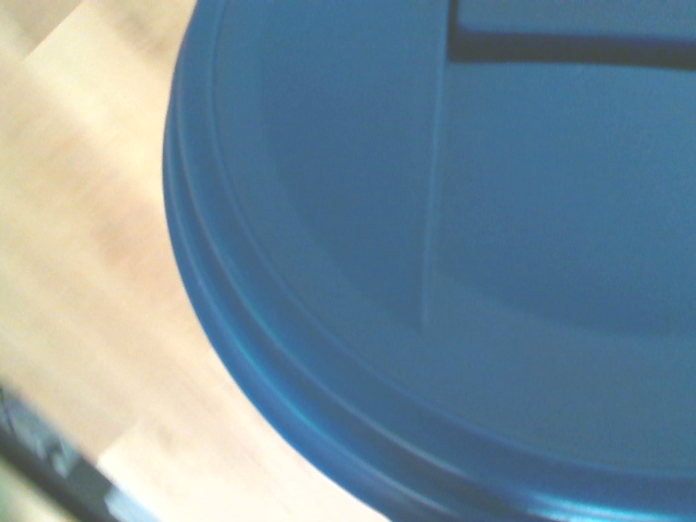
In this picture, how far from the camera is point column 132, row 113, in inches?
Approximately 15.9 in
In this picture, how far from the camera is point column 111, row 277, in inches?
Approximately 16.7 in
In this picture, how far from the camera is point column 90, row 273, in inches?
Approximately 16.6 in
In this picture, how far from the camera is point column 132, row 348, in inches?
Approximately 17.0 in
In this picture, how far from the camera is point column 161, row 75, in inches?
Approximately 15.7 in
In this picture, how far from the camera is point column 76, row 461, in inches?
Approximately 17.5 in
